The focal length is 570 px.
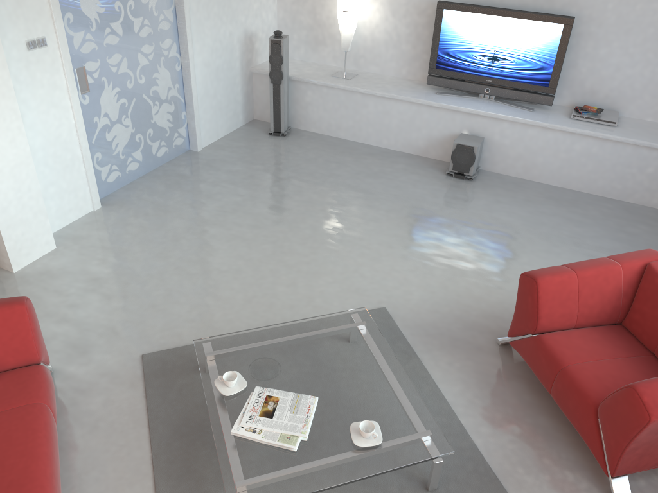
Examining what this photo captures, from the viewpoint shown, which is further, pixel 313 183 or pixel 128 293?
pixel 313 183

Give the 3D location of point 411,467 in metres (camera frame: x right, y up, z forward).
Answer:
(0.44, -1.17, 3.02)

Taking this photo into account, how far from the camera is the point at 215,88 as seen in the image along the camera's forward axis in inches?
249

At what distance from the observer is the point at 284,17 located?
23.0ft

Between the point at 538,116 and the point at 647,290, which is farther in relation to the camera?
the point at 538,116

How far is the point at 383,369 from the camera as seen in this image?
322cm

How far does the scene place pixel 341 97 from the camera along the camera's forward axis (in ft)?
21.4

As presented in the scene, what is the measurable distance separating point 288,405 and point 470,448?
105cm

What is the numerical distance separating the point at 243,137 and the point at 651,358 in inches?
192

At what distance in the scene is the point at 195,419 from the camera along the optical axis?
3.23 meters

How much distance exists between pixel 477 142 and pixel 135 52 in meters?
3.43

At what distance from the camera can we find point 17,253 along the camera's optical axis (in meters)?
4.30

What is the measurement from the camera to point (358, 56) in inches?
269

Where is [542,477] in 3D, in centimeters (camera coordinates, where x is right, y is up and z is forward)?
(112, -122, 300)

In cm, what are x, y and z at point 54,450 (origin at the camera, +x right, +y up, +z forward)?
(-129, -96, 267)

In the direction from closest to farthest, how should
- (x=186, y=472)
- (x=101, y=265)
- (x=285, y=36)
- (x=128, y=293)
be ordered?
1. (x=186, y=472)
2. (x=128, y=293)
3. (x=101, y=265)
4. (x=285, y=36)

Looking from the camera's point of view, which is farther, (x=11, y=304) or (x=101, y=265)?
(x=101, y=265)

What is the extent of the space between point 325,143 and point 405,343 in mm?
3418

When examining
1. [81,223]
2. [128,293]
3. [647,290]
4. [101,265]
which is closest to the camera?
[647,290]

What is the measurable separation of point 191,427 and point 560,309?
2238mm

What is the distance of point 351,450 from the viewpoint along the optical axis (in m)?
2.75

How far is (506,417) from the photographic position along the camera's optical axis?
3.33 m

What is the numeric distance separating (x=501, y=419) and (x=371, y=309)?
1203mm
